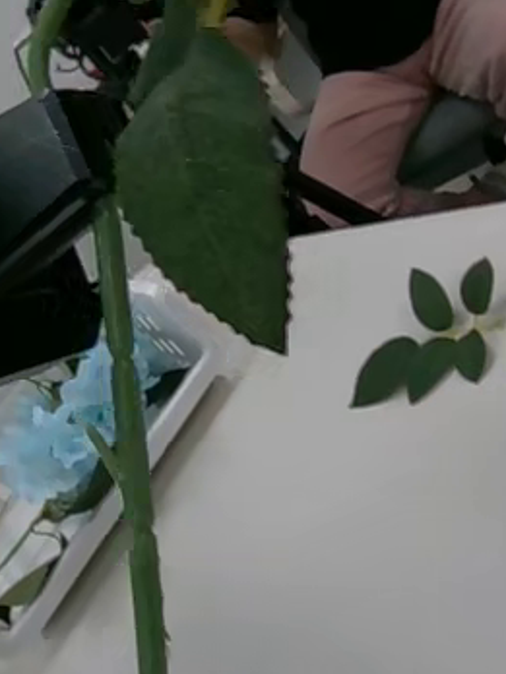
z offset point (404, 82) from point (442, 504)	91cm
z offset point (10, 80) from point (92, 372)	165cm
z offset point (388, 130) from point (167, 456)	66cm
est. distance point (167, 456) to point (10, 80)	200cm
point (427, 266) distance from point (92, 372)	33cm
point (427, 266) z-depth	67cm
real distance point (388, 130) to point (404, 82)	9cm
